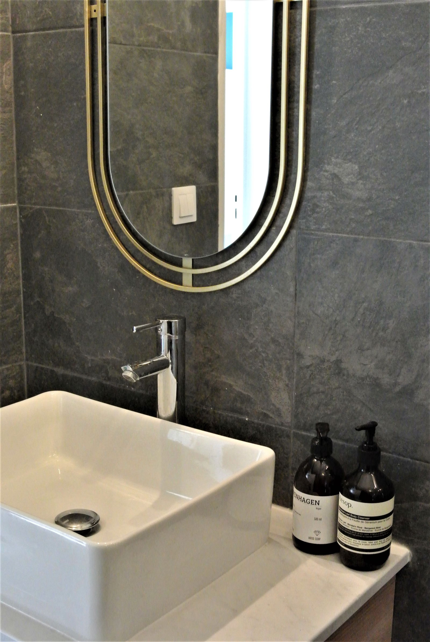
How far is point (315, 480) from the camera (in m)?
1.159
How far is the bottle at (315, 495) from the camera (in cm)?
119.6
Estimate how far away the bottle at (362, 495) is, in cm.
115.0
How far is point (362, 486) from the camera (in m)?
1.113
